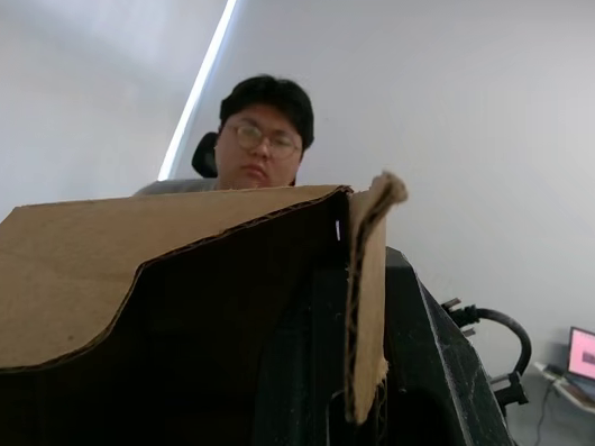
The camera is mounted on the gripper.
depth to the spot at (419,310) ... 0.069 m
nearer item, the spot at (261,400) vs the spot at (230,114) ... the spot at (261,400)
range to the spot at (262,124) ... 0.897 m
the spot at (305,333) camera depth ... 0.068 m
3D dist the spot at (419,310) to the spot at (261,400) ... 0.027 m
